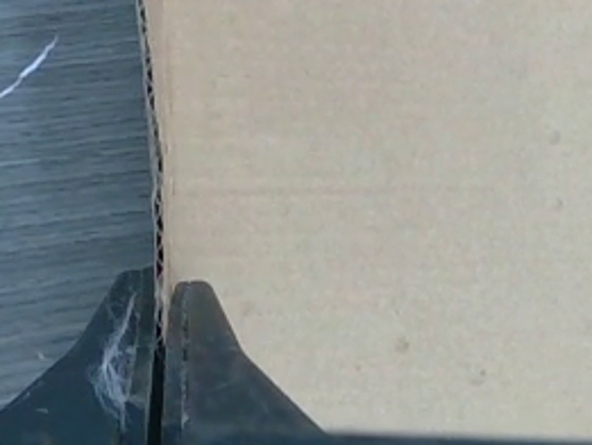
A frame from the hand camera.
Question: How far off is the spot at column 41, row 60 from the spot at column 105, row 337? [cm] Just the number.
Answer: 15.2

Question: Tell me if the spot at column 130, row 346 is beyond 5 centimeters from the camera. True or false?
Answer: True.

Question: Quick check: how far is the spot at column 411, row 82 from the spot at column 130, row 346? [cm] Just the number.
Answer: 15.1

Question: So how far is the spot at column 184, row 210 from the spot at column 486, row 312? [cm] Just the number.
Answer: 8.5

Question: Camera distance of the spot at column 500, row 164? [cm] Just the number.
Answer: 24.9

